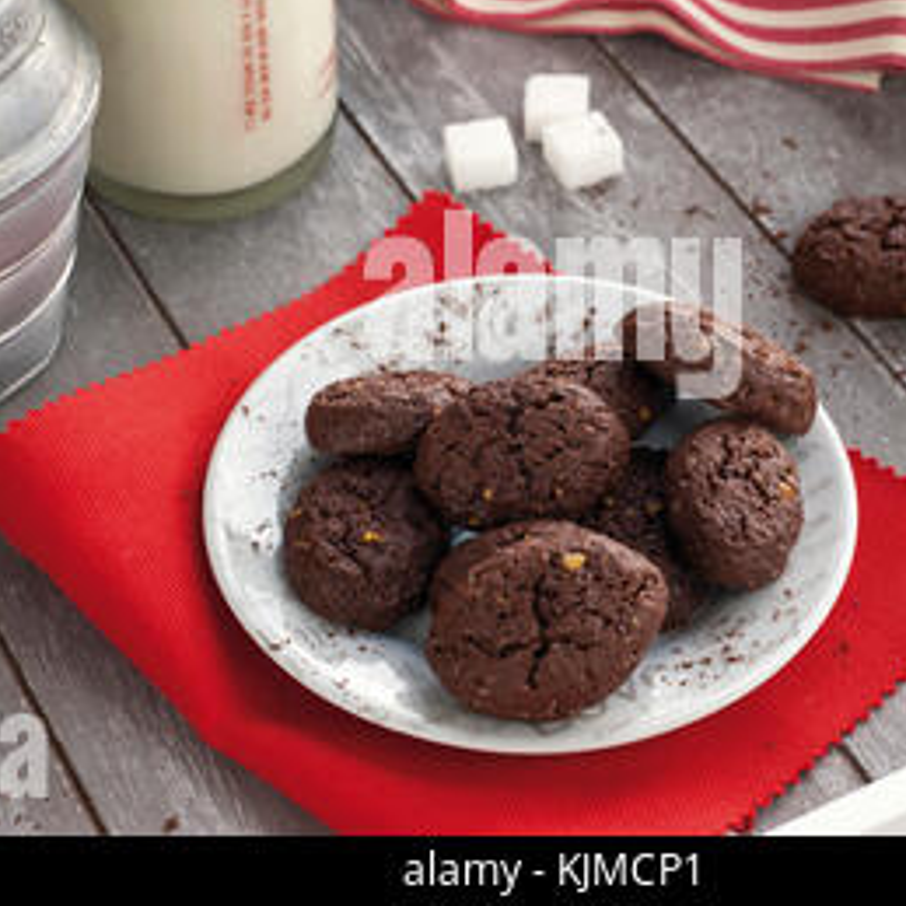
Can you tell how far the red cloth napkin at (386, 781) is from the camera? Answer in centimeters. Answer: About 77.0 cm from the camera.
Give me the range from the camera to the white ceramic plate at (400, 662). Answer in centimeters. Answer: I'd say 78.0 cm.
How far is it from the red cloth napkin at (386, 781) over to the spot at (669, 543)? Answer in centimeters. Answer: Straight line: 9.4 cm.
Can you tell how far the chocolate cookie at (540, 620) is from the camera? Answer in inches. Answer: Looks like 29.7 in.
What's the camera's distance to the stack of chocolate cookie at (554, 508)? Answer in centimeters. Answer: I'd estimate 78.0 cm.
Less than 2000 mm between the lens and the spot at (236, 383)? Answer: yes
